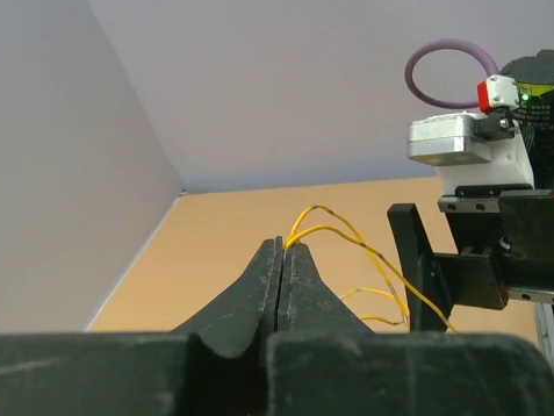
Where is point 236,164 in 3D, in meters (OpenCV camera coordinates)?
(-0.087, -0.095, 0.995)

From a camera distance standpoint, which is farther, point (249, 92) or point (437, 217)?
point (249, 92)

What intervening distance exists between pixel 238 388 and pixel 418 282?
287 mm

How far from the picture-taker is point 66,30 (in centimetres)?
79.2

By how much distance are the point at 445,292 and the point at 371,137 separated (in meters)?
0.561

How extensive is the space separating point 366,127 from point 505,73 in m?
0.541

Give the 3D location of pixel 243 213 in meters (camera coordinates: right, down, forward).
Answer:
(-0.068, 0.010, 0.945)

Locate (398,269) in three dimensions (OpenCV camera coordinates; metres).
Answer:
(0.189, 0.094, 0.694)

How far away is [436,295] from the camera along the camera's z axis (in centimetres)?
32.3

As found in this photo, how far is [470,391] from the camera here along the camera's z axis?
3.1cm

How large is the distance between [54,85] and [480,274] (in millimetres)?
728

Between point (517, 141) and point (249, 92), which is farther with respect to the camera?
point (249, 92)

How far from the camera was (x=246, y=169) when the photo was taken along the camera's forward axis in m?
0.993

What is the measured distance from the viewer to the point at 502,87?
257 mm

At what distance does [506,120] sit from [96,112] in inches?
30.09

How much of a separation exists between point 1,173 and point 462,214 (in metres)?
0.650

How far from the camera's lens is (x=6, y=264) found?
0.685 metres

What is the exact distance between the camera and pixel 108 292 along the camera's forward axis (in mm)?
865

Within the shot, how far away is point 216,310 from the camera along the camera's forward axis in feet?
0.295

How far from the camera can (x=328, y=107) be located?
2.767 feet

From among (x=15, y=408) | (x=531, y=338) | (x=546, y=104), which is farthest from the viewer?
(x=531, y=338)

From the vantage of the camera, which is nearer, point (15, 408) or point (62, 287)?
point (15, 408)

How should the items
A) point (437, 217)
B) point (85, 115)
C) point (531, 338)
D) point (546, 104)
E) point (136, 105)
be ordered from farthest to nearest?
point (136, 105)
point (85, 115)
point (437, 217)
point (531, 338)
point (546, 104)
